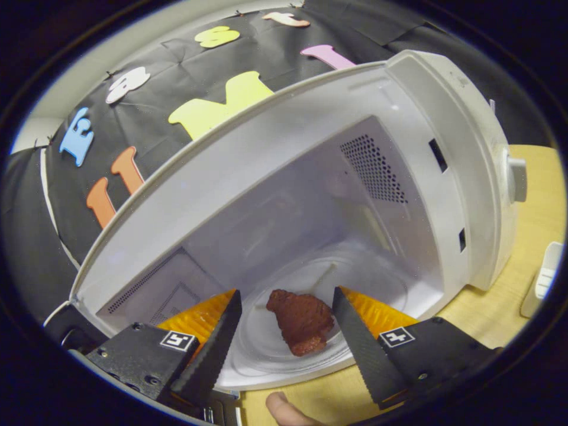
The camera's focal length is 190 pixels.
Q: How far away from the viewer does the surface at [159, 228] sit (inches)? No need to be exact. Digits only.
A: 3
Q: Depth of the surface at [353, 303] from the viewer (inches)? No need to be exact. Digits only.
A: 4
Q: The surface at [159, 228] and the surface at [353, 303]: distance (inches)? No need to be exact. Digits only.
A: 5
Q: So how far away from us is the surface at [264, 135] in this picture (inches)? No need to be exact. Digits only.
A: 3
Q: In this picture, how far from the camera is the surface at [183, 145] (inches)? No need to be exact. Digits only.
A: 18
